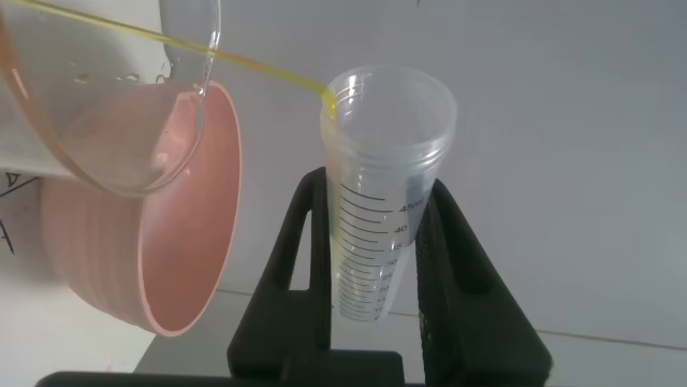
What's the distance to pixel (501, 165) from the camera position in inches? Number only. -> 12.6
Depth to pixel (360, 286), please. Answer in inches. Number only. -> 5.1
Is pixel (251, 227) farther from the camera than pixel (22, 153)? Return a boolean. -> true
